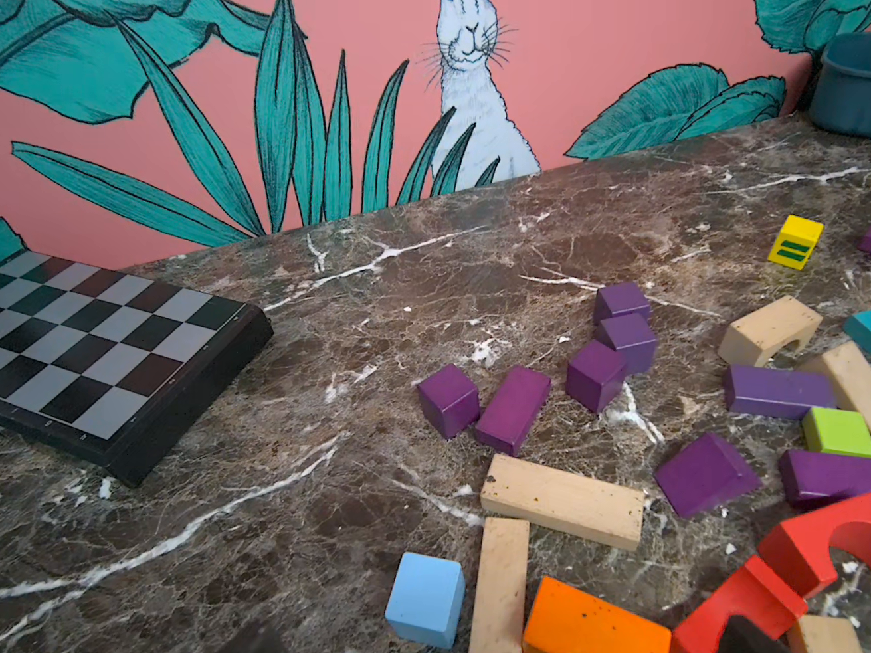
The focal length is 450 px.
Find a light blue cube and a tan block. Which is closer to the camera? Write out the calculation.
Light blue cube: pixel (425, 602), depth ≈ 20.4 cm
Tan block: pixel (784, 322), depth ≈ 30.9 cm
Comparison: 20.4 < 30.9
Closer to the camera: light blue cube
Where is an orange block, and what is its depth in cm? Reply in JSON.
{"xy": [589, 640], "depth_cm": 19.2}
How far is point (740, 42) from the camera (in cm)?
55.9
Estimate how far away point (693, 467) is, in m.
0.26
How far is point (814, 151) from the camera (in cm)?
52.9
